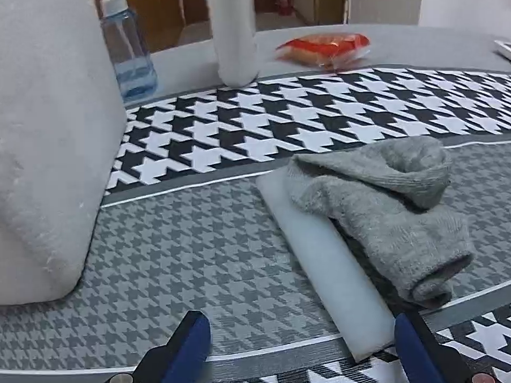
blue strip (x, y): Not visible.
distance from camera to the tablecloth at pixel (192, 240): 16.0 cm.
the white foam strip at pixel (322, 257) width estimate: 2.1 cm.
